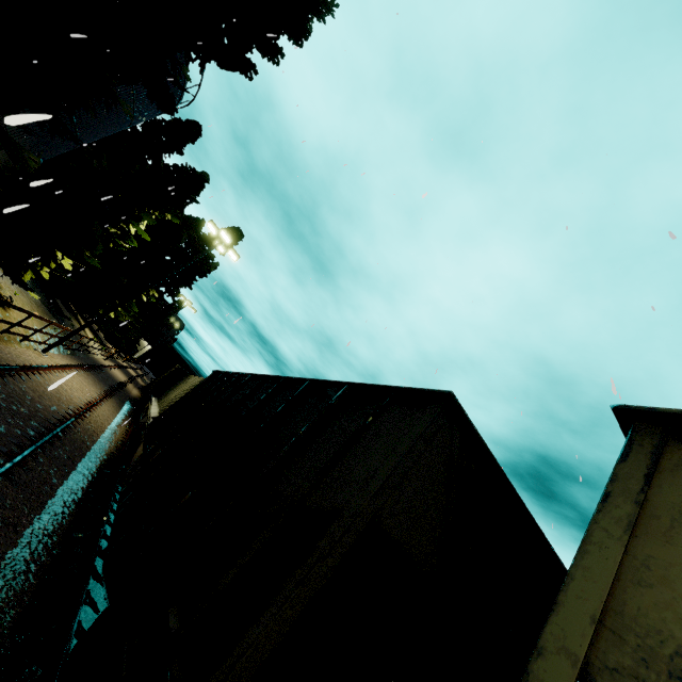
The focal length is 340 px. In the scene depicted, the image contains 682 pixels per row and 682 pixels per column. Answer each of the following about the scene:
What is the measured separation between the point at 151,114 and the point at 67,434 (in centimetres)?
1934

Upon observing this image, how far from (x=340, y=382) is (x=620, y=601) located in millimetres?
3278

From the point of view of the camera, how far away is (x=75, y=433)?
10336mm

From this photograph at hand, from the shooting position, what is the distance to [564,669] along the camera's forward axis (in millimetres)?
1148

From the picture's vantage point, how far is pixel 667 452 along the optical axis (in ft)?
4.99

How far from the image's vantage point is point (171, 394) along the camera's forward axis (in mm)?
18891

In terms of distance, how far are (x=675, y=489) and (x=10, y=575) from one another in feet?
22.6

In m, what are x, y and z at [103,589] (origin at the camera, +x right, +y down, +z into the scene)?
(-3.95, 4.15, 5.68)

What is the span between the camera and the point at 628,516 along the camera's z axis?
140 cm

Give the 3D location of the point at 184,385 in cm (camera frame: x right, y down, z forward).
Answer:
(-856, 242, 1869)

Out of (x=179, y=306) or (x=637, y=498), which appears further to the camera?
(x=179, y=306)

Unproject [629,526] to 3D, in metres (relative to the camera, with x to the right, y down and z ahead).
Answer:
(1.16, 0.75, 1.37)

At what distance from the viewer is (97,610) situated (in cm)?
517

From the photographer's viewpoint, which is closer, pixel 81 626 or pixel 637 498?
pixel 637 498

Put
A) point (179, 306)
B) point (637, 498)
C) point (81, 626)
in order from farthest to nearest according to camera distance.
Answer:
1. point (179, 306)
2. point (81, 626)
3. point (637, 498)

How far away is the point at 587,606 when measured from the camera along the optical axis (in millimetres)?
1244

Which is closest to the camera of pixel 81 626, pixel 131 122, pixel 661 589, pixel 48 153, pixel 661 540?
pixel 661 589

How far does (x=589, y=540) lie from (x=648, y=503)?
0.94ft

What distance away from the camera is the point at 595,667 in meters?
1.12

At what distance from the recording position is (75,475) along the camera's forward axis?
8359 mm

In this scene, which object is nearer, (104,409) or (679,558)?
(679,558)

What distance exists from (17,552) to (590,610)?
6.92 metres

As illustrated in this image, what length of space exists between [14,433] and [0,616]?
4.69 m
